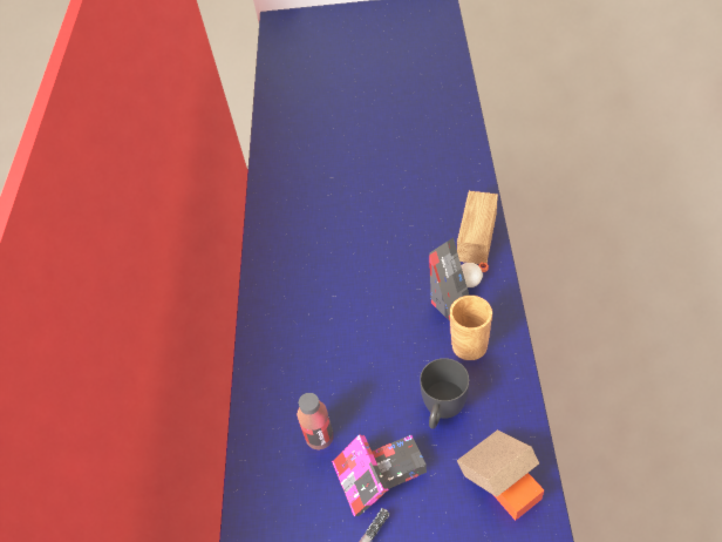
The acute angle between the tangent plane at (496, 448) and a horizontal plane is 40 deg.
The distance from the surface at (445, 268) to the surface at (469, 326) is 11 cm.
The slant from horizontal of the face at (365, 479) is 45 deg.
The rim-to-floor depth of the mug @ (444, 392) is 6 cm.
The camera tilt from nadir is 38 deg.
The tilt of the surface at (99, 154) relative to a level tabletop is 90 deg.
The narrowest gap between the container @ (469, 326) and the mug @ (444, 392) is 4 cm.
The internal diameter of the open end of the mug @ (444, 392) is 7 cm.
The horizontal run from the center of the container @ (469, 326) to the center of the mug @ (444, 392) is 11 cm.
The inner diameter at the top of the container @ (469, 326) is 6 cm.
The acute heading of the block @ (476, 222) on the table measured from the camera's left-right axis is 76 deg.
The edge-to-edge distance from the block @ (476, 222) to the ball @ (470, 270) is 2 cm.
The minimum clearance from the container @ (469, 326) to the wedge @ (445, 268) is 3 cm.
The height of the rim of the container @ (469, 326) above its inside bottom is 10 cm.
